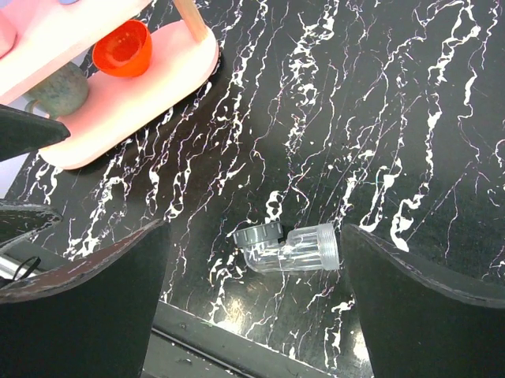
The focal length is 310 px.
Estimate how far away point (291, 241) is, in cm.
37.1
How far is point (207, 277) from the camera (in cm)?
43.7
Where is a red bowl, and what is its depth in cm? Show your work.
Position in the image: (121, 54)
Endpoints: (101, 70), (150, 36)
Span in pixels = sqrt((150 - 101)^2 + (70 - 36)^2) = 60 px
Actual span: about 10.5 cm
Distance = focal length * actual span / span in pixels = 310 * 10.5 / 60 = 54.2 cm
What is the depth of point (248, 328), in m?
0.399
